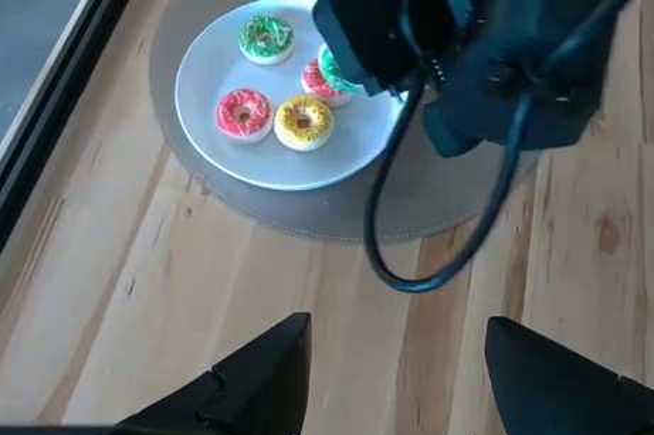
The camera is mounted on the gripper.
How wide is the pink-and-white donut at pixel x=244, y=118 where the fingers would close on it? I'd say 0.048 m.
